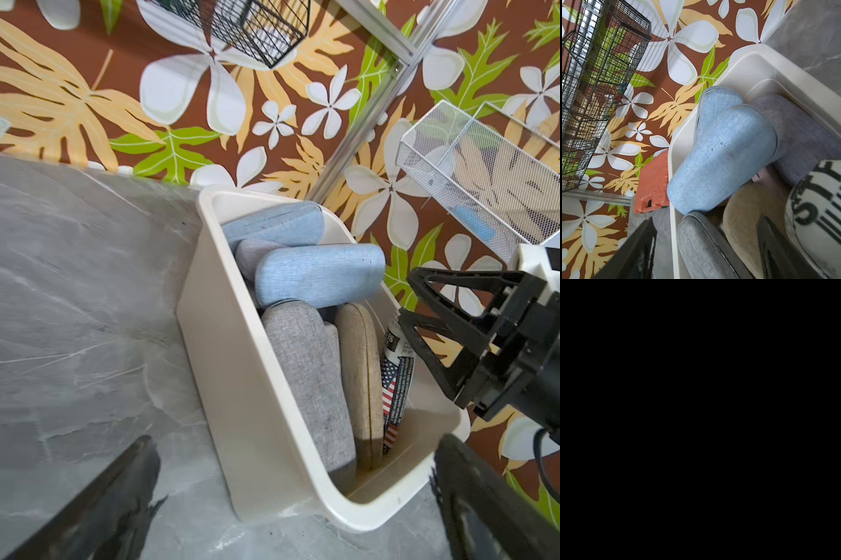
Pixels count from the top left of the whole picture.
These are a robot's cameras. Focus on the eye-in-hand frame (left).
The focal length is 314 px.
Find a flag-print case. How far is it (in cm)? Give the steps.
Pixel: (395, 383)
Endpoints: (397, 319), (397, 433)
Apparent span = 433 - 319 = 114 px
Real span ≈ 11.8 cm
Depth = focal length · real span / apparent span = 314 · 11.8 / 114 = 32.5 cm
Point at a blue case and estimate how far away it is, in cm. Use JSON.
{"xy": [321, 281], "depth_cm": 30.3}
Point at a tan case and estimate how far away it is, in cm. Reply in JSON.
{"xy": [359, 369], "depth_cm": 30.5}
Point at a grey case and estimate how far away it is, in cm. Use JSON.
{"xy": [309, 369], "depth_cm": 25.9}
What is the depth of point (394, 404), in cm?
33.7
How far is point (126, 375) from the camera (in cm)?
34.7
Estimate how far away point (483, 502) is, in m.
0.072
